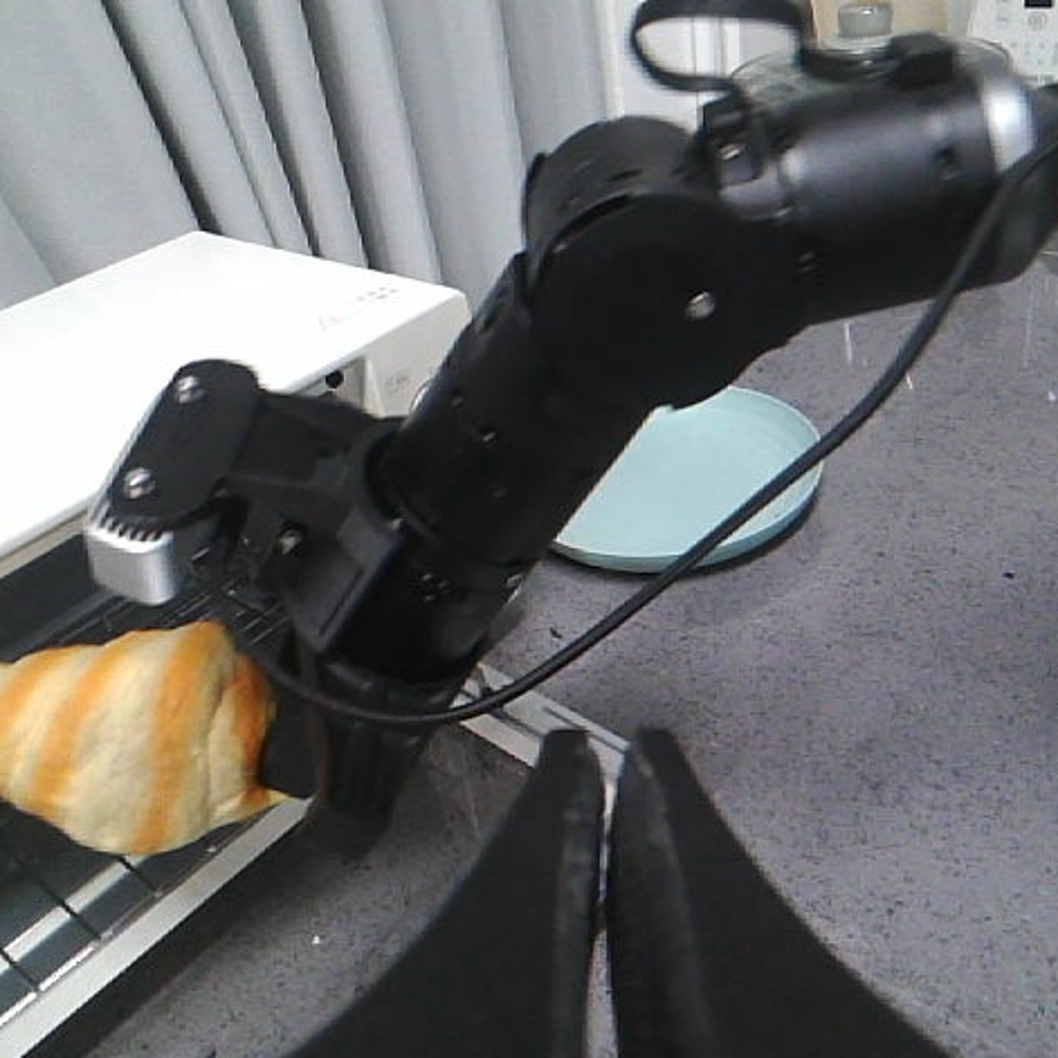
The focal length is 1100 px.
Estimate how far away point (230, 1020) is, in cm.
42.7
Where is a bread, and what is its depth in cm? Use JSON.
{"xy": [124, 742], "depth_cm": 35.0}
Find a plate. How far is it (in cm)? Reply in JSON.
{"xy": [692, 461], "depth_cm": 71.7}
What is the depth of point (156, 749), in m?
0.352
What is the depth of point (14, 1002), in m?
0.399
